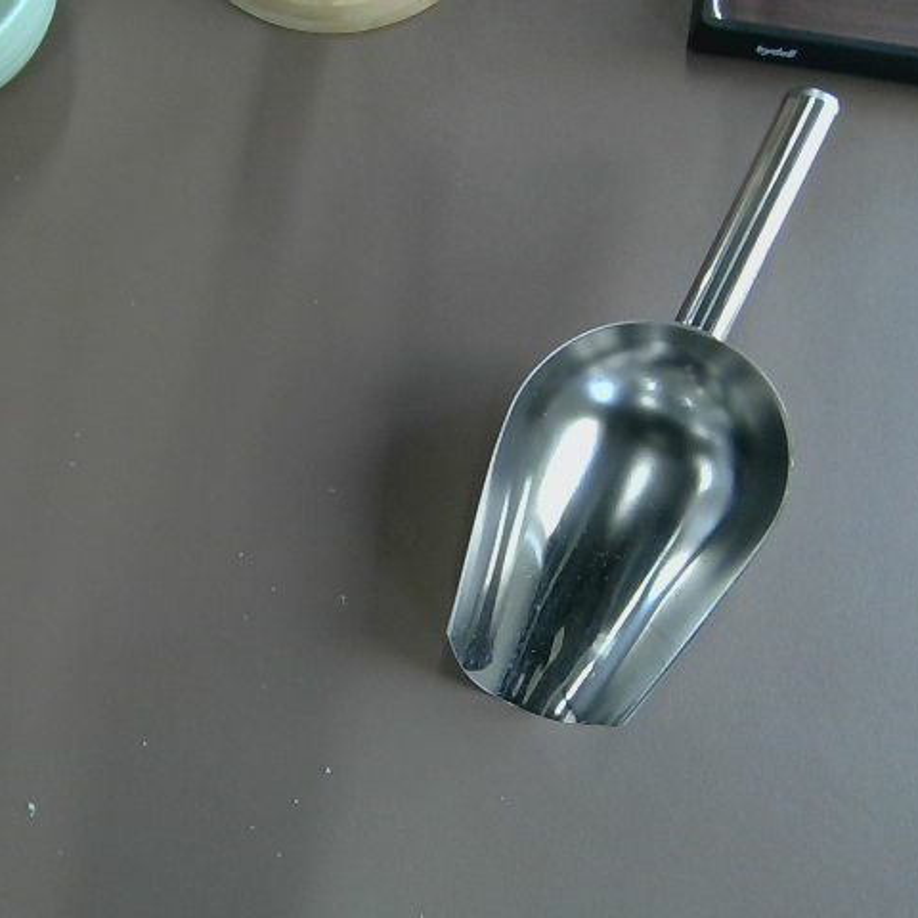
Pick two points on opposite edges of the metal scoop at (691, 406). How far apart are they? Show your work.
True size ≈ 8.4 cm
Endpoints: (547, 358), (787, 438)
Apparent size = sqrt((787 - 547)^2 + (438 - 358)^2) = 253 px
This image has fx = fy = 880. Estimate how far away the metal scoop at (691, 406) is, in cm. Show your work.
Distance = focal length * true size / apparent size = 880 * 8.4 / 253 = 29.2 cm
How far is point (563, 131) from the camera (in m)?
0.368
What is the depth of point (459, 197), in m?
0.365
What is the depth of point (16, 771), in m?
0.336
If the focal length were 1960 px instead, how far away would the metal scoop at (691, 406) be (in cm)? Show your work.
Distance = focal length * true size / apparent size = 1960 * 8.4 / 253 = 65.1 cm
